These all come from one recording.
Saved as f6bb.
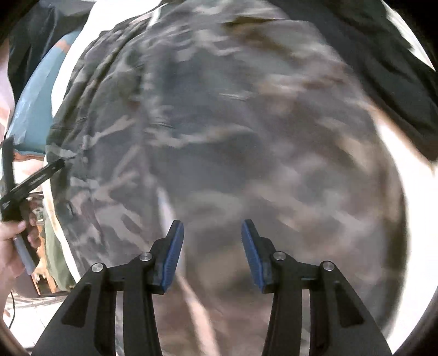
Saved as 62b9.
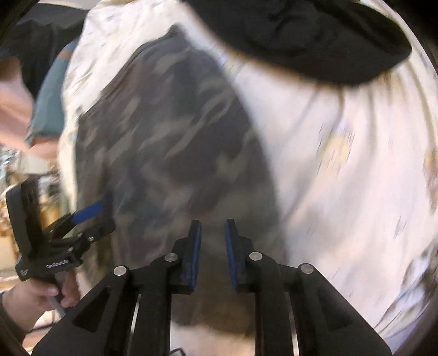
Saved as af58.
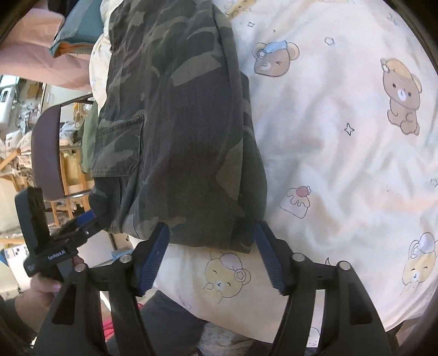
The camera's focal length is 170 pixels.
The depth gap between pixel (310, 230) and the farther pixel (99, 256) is 147.5 centimeters.
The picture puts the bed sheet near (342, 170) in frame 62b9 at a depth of 12.0 centimeters.
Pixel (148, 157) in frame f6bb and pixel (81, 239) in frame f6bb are 21.0 centimeters apart.
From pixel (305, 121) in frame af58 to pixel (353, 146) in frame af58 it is 4.4 centimeters.
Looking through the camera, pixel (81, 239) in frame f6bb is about 22.5 centimeters away.
